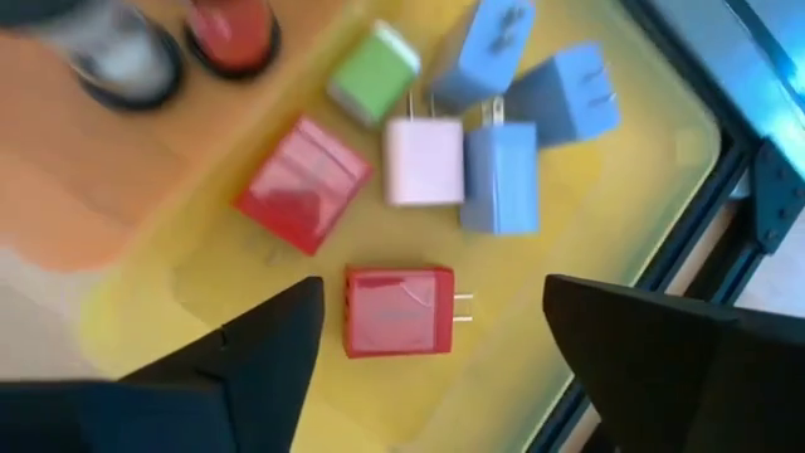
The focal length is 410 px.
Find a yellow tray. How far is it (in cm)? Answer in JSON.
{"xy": [654, 164], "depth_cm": 28.3}
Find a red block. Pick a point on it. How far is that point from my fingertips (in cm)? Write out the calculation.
Where the fingertips would meet: at (440, 295), depth ~ 10.9 cm
Red block: at (396, 310), depth ~ 20.8 cm
Forward = object depth - fingertip depth = 20.8 - 10.9 = 9.9 cm
Right of the fingertips ~ -1.2 cm
Down from the fingertips ~ 2.4 cm
Distance = sqrt(forward**2 + right**2 + down**2) = sqrt(9.9**2 + (-1.2)**2 + 2.4**2) = 10.3 cm
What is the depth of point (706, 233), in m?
0.29
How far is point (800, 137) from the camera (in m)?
0.30
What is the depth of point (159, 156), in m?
0.20
